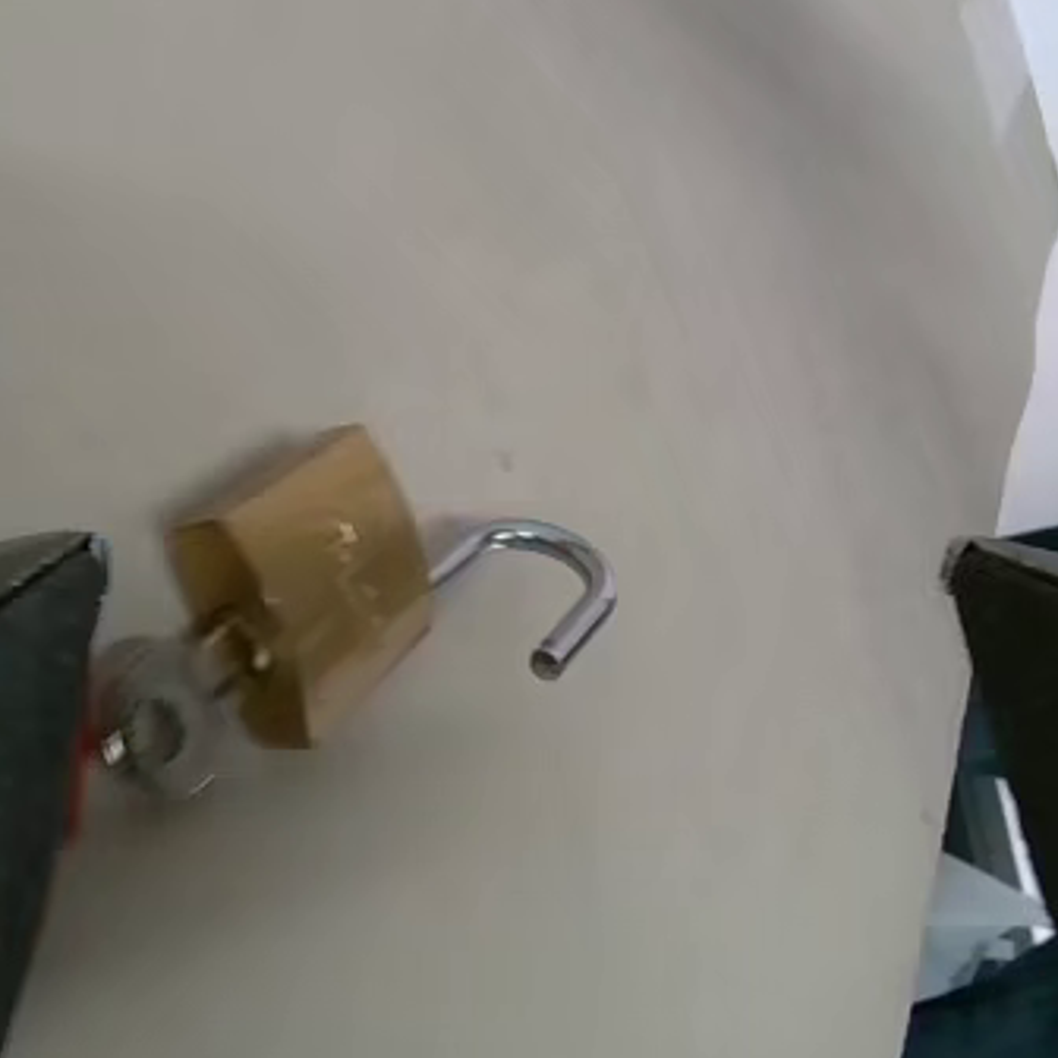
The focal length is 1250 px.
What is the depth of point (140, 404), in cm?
11.0
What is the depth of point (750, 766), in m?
0.193
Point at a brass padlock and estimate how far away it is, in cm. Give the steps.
Position in the image: (307, 577)
Endpoints: (291, 453), (367, 693)
Size in the image = sqrt((367 - 291)^2 + (693 - 453)^2) = 252 px
Real size: about 2.4 cm
Distance = focal length * real size / size in the image = 1250 * 2.4 / 252 = 11.9 cm
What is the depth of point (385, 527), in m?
0.122
